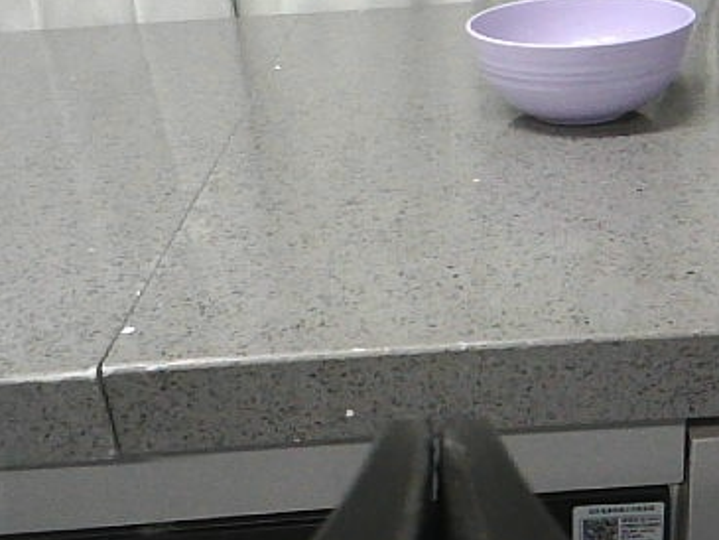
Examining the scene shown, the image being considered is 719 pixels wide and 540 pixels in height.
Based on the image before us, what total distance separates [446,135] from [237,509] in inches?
10.45

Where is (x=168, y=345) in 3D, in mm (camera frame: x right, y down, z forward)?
(-74, 30, 395)

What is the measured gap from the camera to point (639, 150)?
536mm

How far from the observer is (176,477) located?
420 millimetres

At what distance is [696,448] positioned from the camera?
0.41 meters

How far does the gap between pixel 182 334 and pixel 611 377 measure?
0.17 metres

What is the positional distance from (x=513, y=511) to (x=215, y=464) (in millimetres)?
333

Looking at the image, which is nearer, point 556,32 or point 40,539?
point 40,539

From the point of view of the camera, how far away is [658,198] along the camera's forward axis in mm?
475

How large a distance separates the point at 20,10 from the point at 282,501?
2.401ft

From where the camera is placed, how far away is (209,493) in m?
0.42

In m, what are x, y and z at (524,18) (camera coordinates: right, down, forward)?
(0.107, -0.163, 0.631)

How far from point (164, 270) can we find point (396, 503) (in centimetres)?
37.5

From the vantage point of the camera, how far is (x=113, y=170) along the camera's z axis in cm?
59.1

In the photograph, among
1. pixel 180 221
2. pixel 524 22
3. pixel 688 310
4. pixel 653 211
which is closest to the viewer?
pixel 688 310

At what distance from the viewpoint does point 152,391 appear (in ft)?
1.27

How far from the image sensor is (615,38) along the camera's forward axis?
623mm

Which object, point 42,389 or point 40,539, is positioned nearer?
point 42,389

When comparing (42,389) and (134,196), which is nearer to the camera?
(42,389)

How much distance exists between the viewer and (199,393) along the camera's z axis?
38.7 centimetres

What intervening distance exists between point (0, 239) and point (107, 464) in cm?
15.6

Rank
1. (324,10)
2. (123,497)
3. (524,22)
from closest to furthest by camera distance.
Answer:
(123,497)
(524,22)
(324,10)

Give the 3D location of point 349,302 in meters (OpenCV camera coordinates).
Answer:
(-0.004, 0.014, 0.411)
